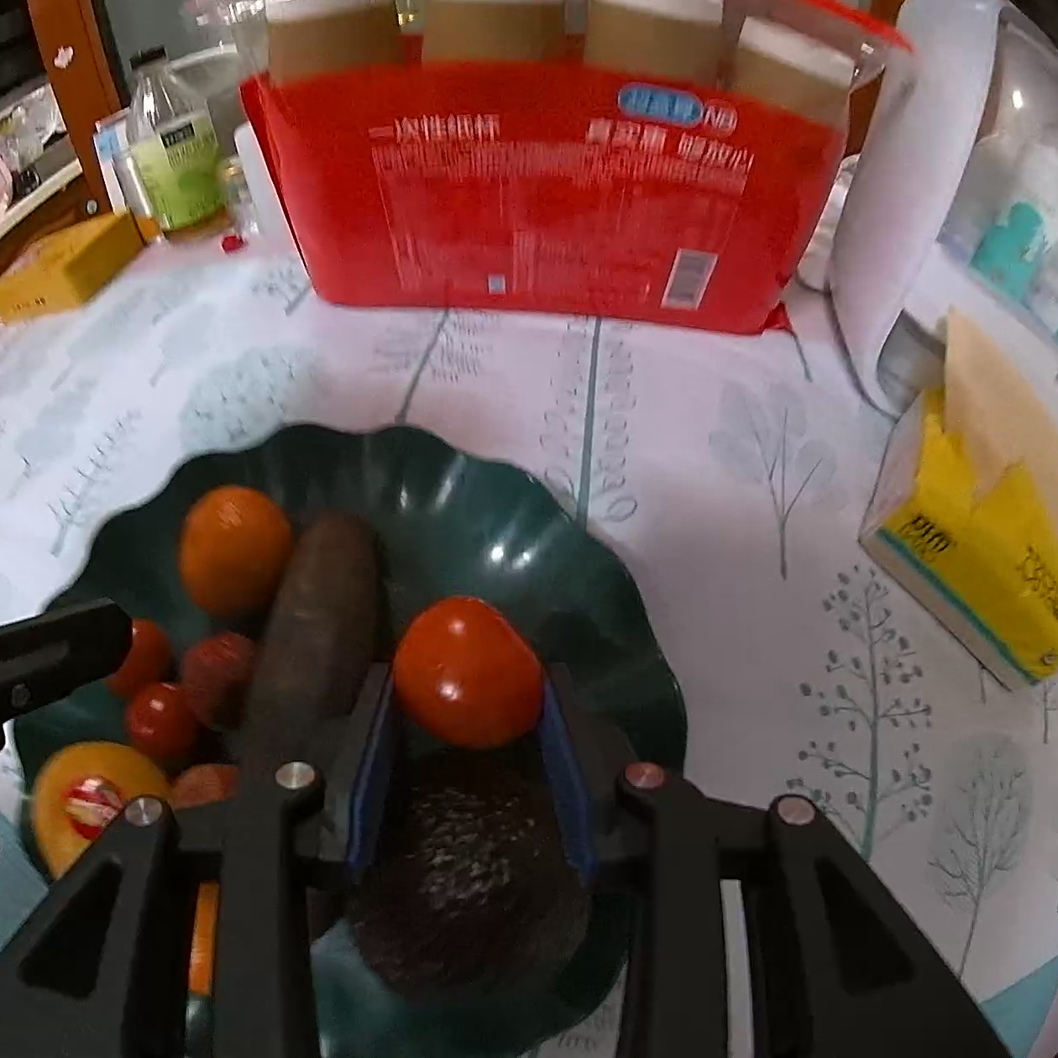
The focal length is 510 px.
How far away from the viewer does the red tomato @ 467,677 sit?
10.7 cm or so.

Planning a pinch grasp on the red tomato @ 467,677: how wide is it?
My estimate is 3.6 cm.

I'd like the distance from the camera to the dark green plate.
18.0 cm or so.

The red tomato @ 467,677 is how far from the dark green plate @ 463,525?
I get 8.1 cm.

